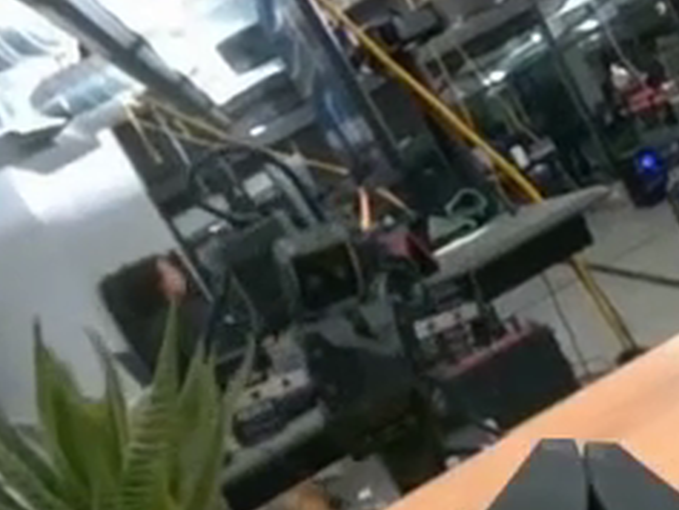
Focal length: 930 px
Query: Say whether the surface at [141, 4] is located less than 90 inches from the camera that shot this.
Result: No.
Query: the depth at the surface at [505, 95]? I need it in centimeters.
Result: 608.4 centimeters.
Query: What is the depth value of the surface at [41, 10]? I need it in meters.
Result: 3.875 meters.
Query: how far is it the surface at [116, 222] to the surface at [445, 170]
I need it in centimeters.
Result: 454.8 centimeters.
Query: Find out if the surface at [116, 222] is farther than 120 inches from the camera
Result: Yes.
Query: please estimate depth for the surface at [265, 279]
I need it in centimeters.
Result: 69.1 centimeters.
